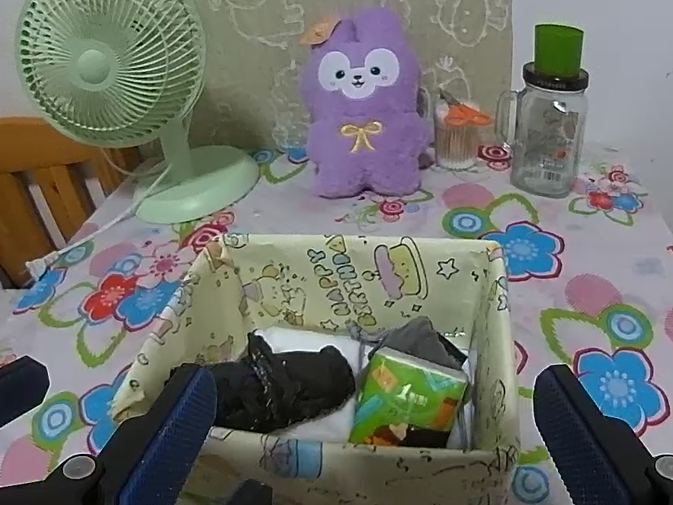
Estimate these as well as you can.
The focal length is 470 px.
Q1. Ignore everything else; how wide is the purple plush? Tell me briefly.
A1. It measures about 124 mm.

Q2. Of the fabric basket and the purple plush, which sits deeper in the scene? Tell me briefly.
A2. The purple plush is the more distant one.

